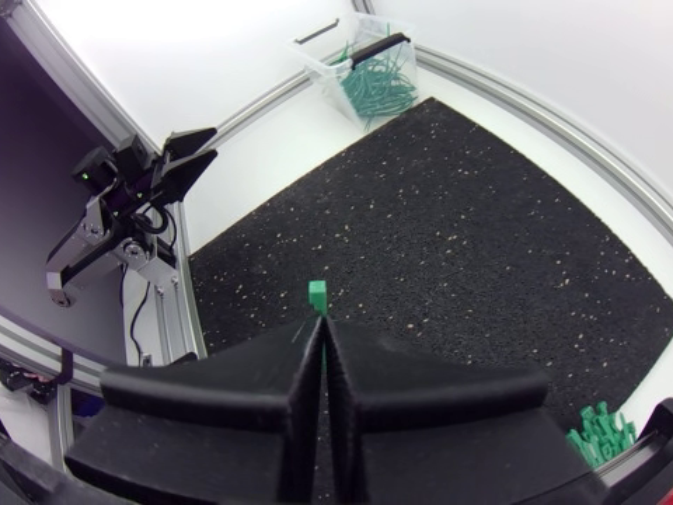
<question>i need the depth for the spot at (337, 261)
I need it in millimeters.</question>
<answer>It's 458 mm away.</answer>
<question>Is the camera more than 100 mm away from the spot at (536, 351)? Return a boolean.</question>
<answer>True</answer>
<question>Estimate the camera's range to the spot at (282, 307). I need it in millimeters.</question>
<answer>453 mm or so.</answer>
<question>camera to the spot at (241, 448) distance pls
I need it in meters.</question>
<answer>Somewhere near 0.03 m.</answer>
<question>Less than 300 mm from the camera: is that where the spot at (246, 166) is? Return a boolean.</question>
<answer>False</answer>
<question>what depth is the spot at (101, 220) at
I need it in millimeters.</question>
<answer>That's 389 mm.</answer>
